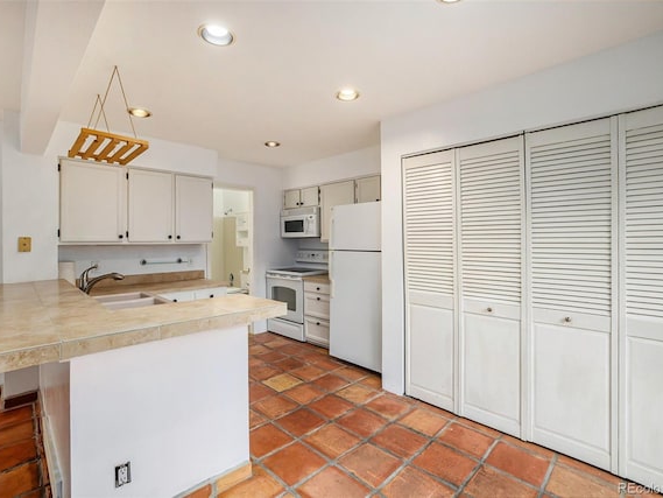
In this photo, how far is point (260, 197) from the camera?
468 cm

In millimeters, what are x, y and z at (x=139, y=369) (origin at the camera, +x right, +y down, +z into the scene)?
(-838, 521, 1438)

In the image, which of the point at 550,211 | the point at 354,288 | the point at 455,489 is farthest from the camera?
the point at 354,288

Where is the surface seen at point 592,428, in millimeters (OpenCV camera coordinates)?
(1492, 1027, 1983)

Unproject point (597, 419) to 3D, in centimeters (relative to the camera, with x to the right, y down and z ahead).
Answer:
(151, 97, 197)

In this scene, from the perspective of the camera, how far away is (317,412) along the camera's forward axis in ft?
8.37

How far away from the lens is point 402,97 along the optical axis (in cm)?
247

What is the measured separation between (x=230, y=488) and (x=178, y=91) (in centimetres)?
247

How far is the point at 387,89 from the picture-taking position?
235 cm

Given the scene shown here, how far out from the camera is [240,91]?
234 cm

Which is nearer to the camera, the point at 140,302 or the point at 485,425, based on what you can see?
the point at 485,425

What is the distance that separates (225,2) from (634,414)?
2.90m

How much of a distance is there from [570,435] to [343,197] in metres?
3.02

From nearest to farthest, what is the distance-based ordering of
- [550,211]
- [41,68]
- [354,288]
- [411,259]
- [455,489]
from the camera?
[41,68] < [455,489] < [550,211] < [411,259] < [354,288]

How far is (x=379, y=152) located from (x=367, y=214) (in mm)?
957

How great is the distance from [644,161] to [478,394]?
1.72 meters

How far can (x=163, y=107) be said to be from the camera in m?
2.60

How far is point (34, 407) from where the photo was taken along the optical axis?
2631 mm

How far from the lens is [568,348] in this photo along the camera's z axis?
2068mm

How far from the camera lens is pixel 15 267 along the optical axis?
265 cm

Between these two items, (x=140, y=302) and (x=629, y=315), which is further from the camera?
(x=140, y=302)

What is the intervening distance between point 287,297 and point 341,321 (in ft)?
3.83

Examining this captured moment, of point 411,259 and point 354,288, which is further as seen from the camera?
point 354,288
